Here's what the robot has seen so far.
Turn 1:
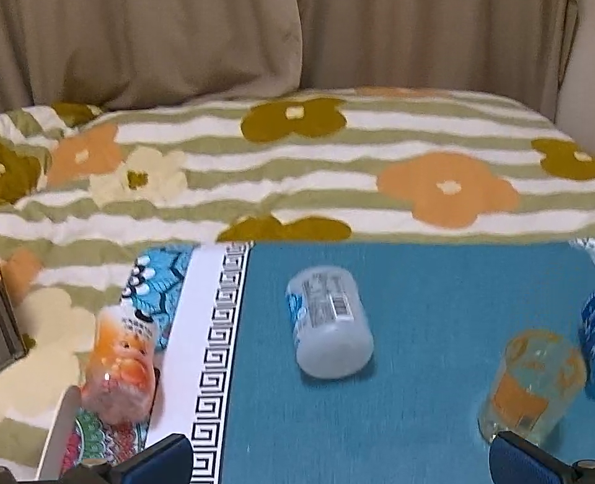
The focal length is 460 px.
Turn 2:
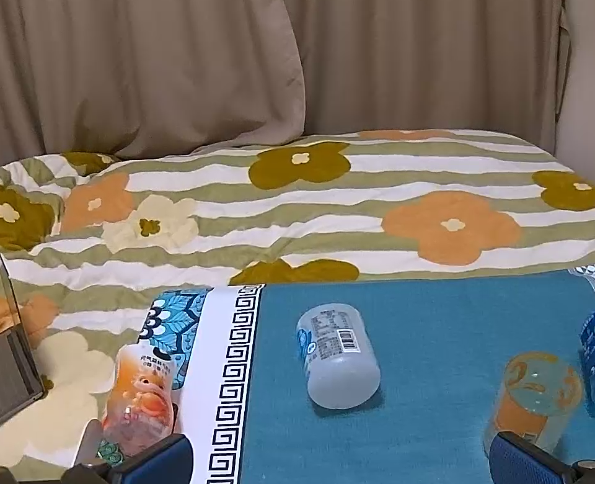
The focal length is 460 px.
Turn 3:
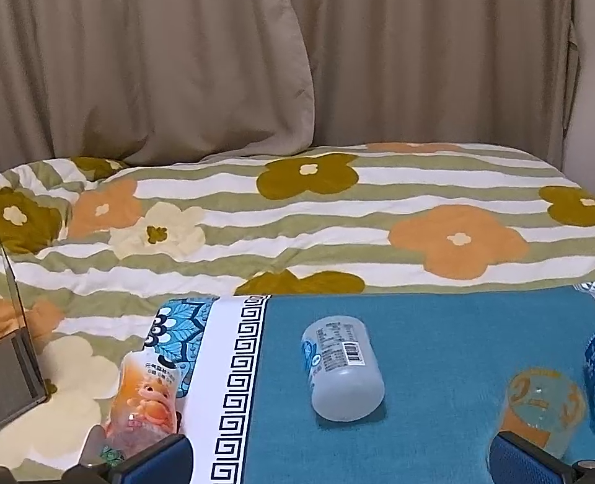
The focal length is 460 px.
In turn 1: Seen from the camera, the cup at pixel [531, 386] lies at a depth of 254 mm.
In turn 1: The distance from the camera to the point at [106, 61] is 1395 mm.
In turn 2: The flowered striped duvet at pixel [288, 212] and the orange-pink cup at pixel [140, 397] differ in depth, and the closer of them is the orange-pink cup.
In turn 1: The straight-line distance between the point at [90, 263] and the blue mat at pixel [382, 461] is 704 mm.
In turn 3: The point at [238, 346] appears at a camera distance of 460 mm.
